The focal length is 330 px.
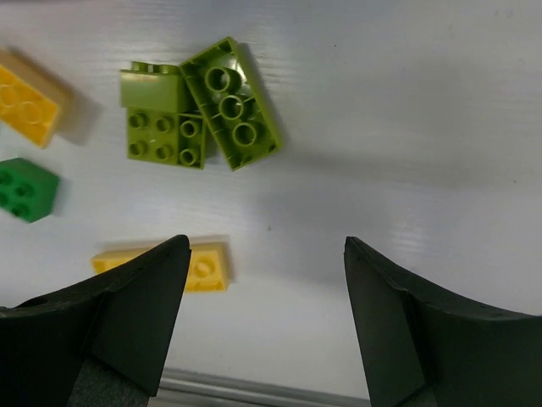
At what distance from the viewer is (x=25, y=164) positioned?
224mm

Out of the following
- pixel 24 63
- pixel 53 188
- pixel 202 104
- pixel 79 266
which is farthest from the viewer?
pixel 79 266

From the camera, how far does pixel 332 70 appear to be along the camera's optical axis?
186 millimetres

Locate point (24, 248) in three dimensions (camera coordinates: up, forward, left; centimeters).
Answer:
(-3.6, 25.2, 19.6)

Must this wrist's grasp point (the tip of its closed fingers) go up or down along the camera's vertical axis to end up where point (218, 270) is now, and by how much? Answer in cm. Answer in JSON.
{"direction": "down", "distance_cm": 2.8}

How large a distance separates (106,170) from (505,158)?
24.9cm

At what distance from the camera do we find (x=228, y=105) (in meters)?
0.18

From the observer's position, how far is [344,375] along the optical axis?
0.25m

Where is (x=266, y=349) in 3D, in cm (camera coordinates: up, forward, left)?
(-11.4, 25.5, 0.9)

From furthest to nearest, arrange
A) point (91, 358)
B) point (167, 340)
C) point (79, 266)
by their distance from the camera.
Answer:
point (79, 266), point (167, 340), point (91, 358)

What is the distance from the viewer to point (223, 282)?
0.23 meters

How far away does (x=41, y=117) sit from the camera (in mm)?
194

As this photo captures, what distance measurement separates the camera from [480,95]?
0.18m

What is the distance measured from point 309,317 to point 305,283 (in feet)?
0.09

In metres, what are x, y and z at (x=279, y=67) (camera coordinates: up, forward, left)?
(0.076, 0.189, 0.000)

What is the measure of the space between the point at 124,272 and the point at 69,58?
0.561 feet

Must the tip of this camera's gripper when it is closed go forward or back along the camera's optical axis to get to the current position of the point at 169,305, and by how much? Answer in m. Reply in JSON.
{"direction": "back", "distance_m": 0.024}

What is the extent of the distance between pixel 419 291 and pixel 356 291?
0.04 meters

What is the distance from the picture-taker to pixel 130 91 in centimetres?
17.4

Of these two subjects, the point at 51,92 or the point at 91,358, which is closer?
the point at 91,358

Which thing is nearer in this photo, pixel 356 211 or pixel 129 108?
pixel 129 108

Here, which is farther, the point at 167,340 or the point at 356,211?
the point at 356,211

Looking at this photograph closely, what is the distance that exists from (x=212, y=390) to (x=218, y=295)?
3.70 inches

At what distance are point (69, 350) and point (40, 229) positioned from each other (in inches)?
8.82

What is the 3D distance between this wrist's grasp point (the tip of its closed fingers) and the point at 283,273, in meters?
0.09

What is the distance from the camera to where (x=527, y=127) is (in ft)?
0.60

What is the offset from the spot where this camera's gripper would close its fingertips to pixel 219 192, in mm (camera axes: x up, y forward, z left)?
(25, 69, 33)
